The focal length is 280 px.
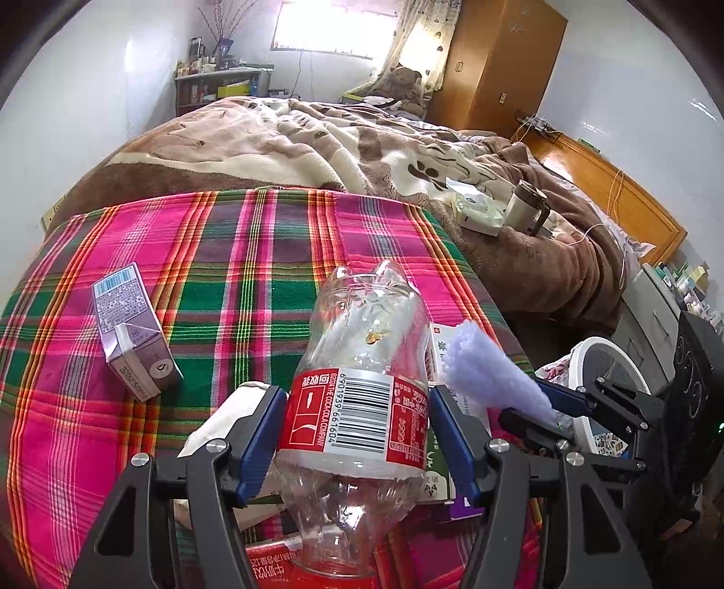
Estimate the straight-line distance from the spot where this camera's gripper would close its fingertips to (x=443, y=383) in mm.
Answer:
64

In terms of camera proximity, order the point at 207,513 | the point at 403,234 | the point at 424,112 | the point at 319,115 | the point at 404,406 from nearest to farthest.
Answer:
the point at 207,513
the point at 404,406
the point at 403,234
the point at 319,115
the point at 424,112

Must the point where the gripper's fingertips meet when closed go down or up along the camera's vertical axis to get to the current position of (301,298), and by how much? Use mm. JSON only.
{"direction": "up", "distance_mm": 50}

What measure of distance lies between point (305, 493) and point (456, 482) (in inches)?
2.08

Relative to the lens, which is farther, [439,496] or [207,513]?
[439,496]

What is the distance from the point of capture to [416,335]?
12.2 centimetres

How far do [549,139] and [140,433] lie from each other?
7.054ft

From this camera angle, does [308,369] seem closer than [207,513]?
No

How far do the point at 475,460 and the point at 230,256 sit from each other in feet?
0.784

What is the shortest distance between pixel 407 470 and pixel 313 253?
20.9 cm

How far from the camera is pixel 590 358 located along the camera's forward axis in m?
0.281

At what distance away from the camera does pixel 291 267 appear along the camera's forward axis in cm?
23.4

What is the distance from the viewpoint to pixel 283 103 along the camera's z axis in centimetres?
95.3

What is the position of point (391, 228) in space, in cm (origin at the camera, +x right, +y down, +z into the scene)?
(3.7, -10.4, 31.1)

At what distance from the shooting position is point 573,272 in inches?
22.79

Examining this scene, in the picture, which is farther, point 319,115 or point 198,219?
point 319,115

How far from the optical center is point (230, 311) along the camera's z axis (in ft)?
0.632

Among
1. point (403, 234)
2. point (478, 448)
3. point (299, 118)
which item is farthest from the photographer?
point (299, 118)

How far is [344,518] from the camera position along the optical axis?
7.9 centimetres

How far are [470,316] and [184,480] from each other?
241mm

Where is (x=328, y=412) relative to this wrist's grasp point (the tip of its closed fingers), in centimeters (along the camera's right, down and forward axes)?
(-1.0, -0.2, -3.8)

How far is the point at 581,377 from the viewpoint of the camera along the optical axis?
0.728 ft

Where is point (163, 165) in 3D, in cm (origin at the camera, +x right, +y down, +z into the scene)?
(-37.6, -29.3, 37.6)

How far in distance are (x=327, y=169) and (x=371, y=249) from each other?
32.0cm

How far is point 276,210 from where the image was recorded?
281 mm

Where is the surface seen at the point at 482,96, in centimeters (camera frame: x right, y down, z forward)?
(84.5, -151.9, 131.7)

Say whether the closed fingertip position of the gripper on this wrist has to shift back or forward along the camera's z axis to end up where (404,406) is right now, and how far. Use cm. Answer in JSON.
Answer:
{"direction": "back", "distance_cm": 3.2}
